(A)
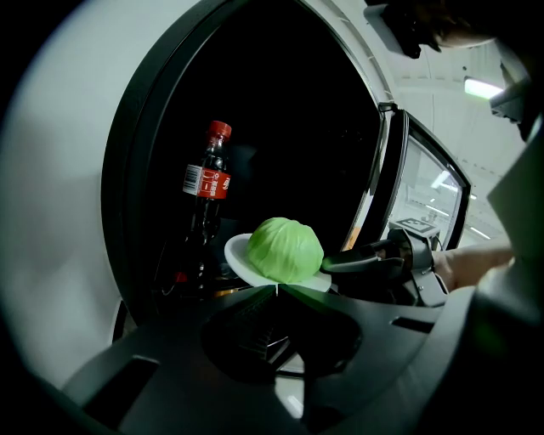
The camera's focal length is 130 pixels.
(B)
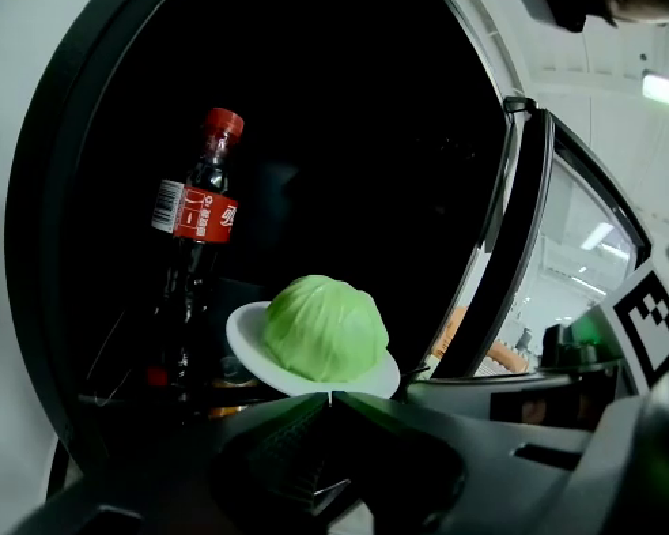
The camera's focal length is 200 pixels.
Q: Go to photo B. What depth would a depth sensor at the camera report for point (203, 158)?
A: The distance from the camera to point (203, 158) is 122 millimeters.
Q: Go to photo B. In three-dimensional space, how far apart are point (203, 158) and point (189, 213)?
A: Point (189, 213) lies at a distance from point (203, 158) of about 41 millimeters.
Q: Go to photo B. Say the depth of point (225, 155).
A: Relative to the camera, point (225, 155) sits at a depth of 133 millimeters.
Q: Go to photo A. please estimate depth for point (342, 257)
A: The camera is separated from point (342, 257) by 161 millimeters.
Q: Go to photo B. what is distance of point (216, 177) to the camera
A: From the lens, point (216, 177) is about 130 millimeters away.
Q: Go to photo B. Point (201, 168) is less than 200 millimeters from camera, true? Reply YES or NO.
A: YES
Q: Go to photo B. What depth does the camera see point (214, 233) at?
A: Point (214, 233) appears at a camera distance of 135 millimeters.
